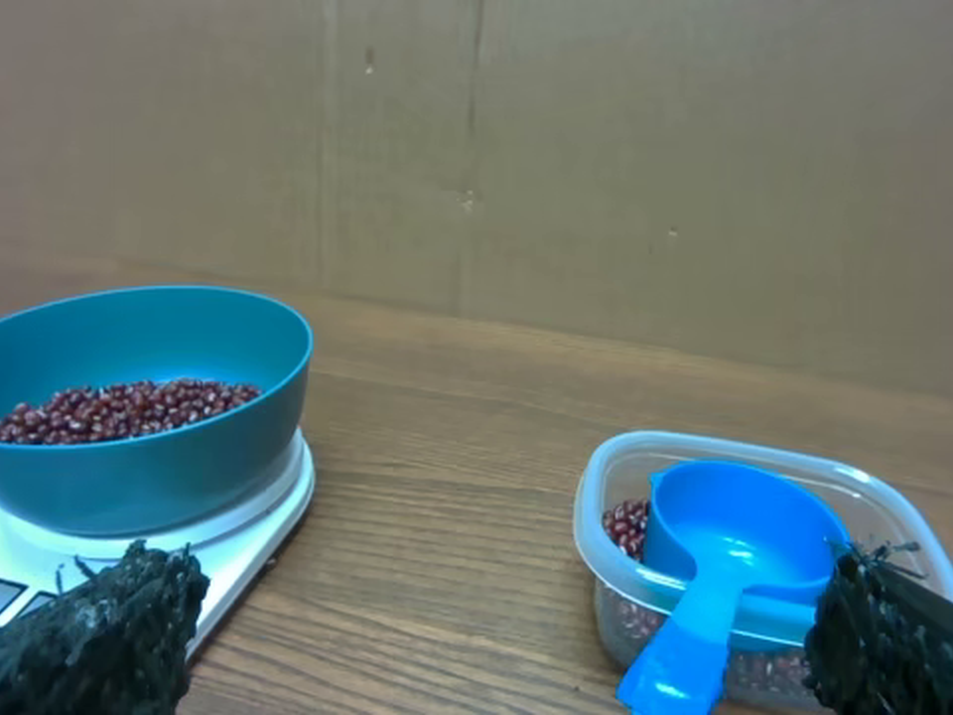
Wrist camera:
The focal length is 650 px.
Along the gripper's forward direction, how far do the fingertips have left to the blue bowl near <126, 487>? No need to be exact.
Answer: 14 centimeters
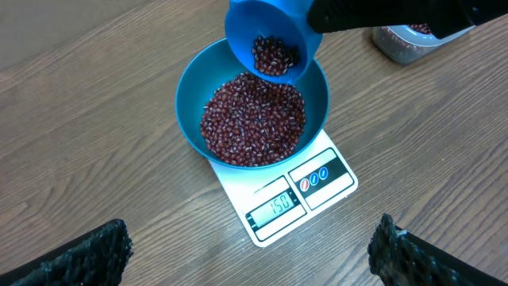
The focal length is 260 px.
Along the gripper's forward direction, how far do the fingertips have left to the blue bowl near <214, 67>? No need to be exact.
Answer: 26 centimeters
